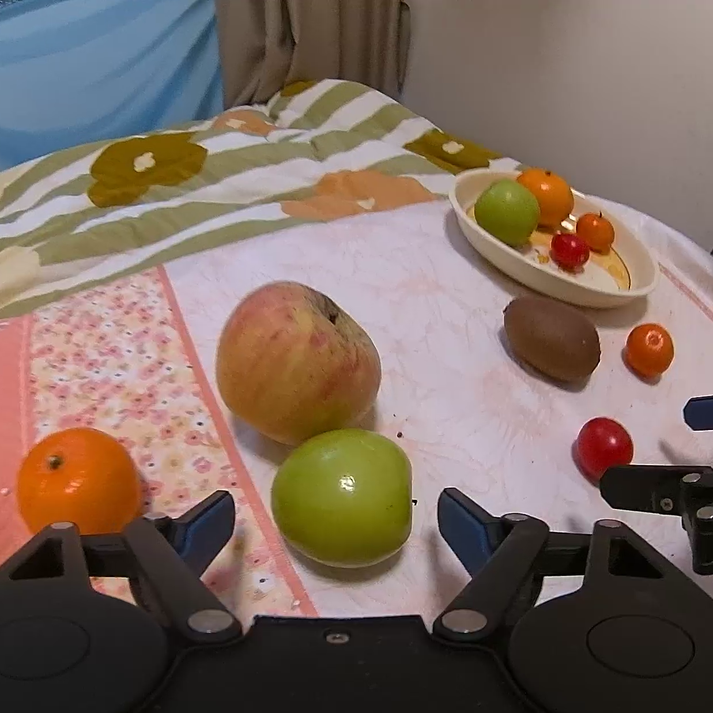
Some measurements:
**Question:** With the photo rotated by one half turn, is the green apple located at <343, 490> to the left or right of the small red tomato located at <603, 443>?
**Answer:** right

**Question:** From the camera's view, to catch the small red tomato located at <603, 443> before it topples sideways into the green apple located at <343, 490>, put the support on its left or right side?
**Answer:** left

